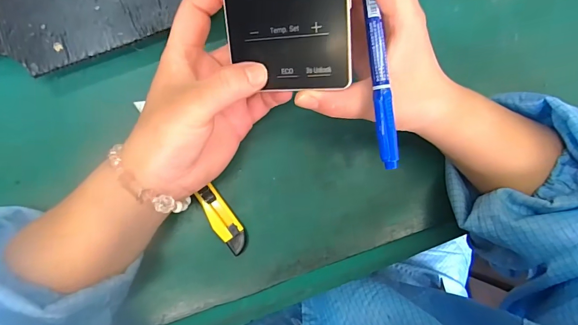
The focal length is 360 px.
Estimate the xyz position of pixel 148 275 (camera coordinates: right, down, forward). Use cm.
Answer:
(-10.9, 8.8, 28.9)

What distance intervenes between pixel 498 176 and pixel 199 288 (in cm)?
24.7

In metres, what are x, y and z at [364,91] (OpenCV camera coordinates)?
(0.046, -0.042, 0.212)

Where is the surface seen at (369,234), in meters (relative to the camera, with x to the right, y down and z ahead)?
(0.070, 0.062, 0.307)

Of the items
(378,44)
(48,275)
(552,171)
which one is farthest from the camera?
(552,171)

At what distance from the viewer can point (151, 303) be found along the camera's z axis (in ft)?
0.944

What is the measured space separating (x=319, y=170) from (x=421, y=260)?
0.962 feet

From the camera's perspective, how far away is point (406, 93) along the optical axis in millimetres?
222

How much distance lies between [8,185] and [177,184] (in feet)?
0.484

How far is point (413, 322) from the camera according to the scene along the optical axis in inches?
10.56

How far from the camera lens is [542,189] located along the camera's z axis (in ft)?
0.839

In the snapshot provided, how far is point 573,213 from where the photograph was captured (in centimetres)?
22.6

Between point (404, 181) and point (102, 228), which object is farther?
point (404, 181)

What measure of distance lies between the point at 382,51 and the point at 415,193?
5.81 inches

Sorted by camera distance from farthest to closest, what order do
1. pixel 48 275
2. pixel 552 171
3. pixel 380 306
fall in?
pixel 380 306, pixel 552 171, pixel 48 275

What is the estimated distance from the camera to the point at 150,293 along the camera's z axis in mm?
289

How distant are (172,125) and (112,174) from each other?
0.180ft

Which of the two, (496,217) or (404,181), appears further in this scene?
(404,181)

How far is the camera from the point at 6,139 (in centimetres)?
28.8

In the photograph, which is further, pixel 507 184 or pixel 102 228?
pixel 507 184

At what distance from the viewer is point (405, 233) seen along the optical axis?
30.5 centimetres

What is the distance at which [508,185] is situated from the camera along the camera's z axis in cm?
25.9

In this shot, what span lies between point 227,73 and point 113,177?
0.324ft
